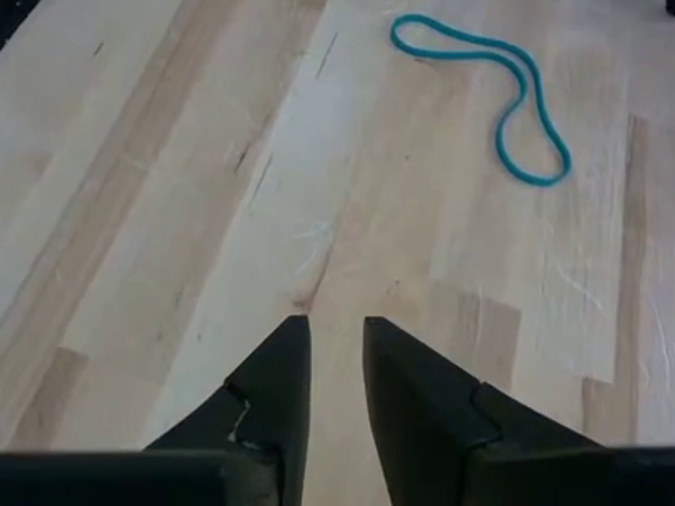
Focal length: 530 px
Seen from the camera, of pixel [586, 396] and pixel [435, 446] the further one is pixel [586, 396].
Seen from the camera, of pixel [654, 396] and pixel [653, 182] the further one is pixel [653, 182].
Seen from the camera, of pixel [0, 393] and pixel [557, 112] the further one is pixel [557, 112].
